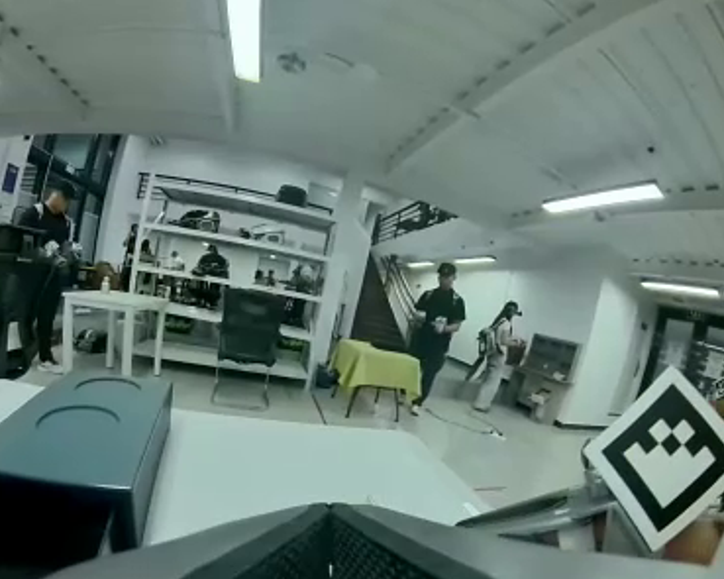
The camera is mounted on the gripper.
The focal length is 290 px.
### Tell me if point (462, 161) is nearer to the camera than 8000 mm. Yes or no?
yes

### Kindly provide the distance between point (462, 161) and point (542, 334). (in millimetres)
3185 mm

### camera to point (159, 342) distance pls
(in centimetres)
239.8 cm

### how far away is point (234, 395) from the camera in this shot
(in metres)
2.405 m

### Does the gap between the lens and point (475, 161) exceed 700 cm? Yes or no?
no

